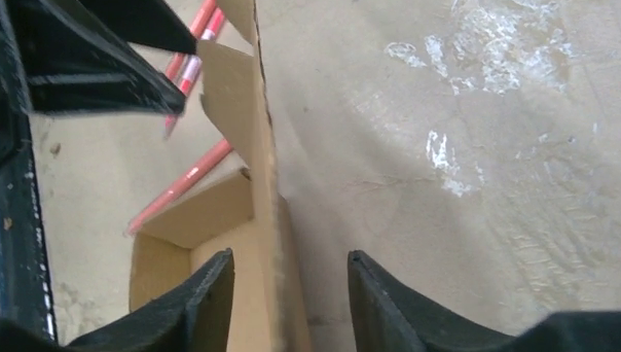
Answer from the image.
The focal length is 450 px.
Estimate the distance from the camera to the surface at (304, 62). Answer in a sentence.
I'd say 34.6 centimeters.

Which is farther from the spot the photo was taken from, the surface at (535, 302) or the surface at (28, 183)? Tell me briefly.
Looks like the surface at (28, 183).

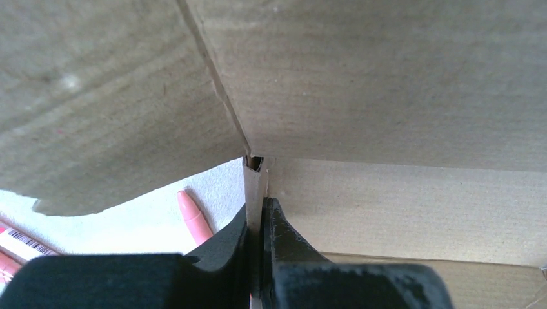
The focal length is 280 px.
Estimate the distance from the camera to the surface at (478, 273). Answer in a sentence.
I'd say 18.7 centimeters.

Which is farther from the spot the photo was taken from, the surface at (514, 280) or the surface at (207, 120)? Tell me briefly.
Looks like the surface at (514, 280).

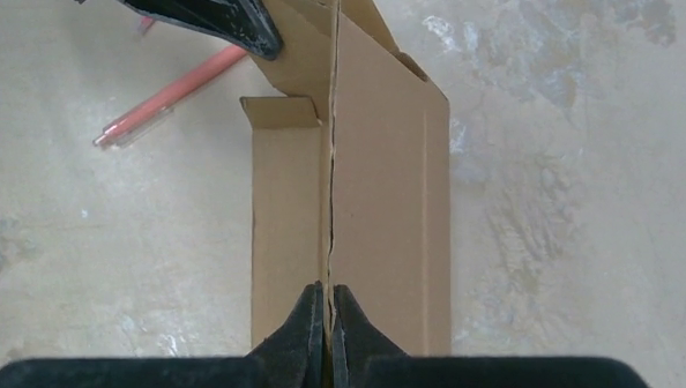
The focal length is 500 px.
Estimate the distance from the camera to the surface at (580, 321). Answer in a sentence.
I'd say 33.0 centimeters.

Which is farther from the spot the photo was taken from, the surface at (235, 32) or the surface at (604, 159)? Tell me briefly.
Looks like the surface at (604, 159).

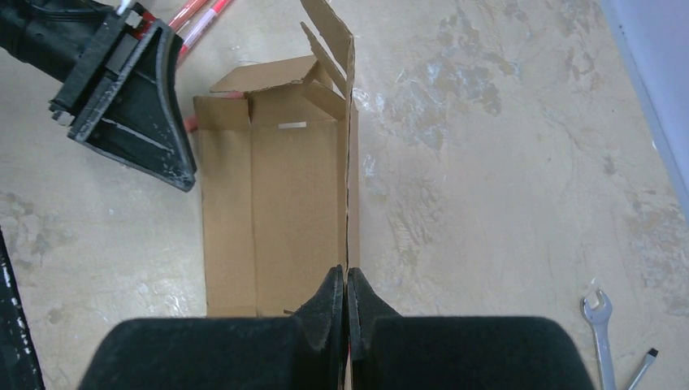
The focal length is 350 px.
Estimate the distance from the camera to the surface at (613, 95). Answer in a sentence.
I'd say 42.5 centimeters.

